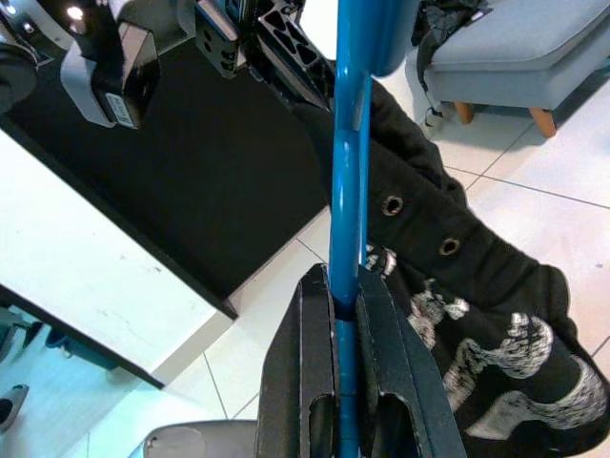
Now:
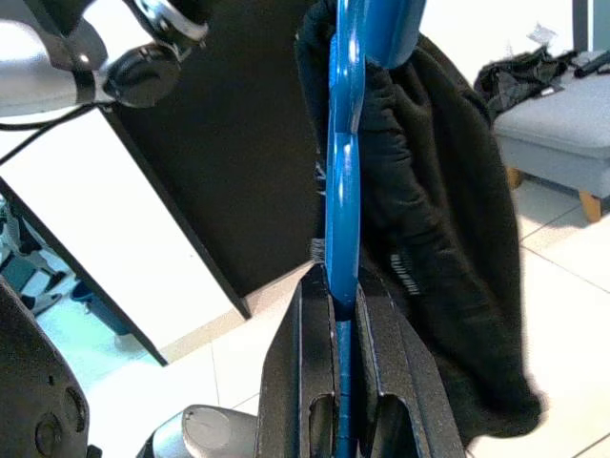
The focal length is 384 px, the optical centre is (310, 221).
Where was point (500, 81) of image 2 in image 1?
[429, 16]
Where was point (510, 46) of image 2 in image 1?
out of view
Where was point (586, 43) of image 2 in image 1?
out of view
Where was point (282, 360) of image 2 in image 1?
on the gripper
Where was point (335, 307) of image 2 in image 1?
on the gripper
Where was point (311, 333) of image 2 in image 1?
on the gripper
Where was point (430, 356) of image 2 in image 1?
on the gripper
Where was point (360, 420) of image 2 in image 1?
on the gripper
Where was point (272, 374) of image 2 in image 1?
on the gripper
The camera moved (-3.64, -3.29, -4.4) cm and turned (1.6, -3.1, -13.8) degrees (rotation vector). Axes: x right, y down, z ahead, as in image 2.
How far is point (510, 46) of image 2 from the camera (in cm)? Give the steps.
Match in image 1: out of view, so can't triangulate
Depth by eye ≈ 103.2 cm
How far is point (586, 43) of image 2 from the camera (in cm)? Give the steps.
Match in image 1: out of view, so can't triangulate
Depth by eye ≈ 102.9 cm
